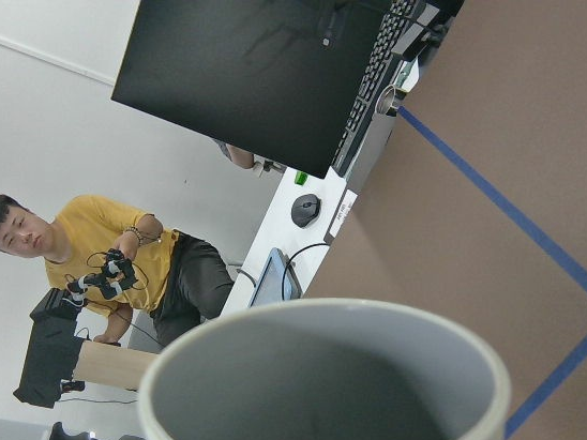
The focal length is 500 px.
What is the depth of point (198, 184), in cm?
269.9
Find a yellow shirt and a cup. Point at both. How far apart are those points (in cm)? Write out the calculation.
Yellow shirt: pixel (93, 220), depth: about 201.5 cm
Cup: pixel (333, 406), depth: about 15.7 cm
Gap across the image: about 82.1 cm
Depth gap = 201.5 - 15.7 = 185.8 cm
Distance = sqrt(gap across the image^2 + depth gap^2) = sqrt(82.1^2 + 185.8^2) = 203.1 cm
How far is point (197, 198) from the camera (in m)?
2.74
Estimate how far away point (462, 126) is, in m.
0.52
